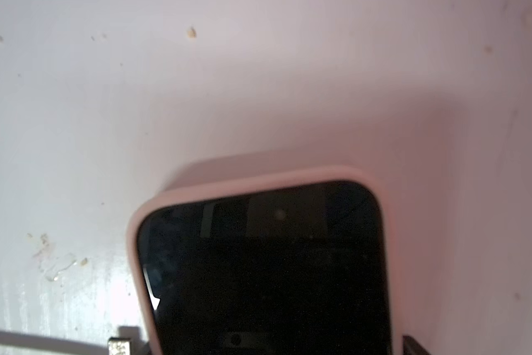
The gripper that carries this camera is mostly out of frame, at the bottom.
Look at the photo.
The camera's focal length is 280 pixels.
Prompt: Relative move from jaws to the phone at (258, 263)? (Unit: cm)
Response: 0.6 cm left, 3.6 cm up, 0.0 cm forward

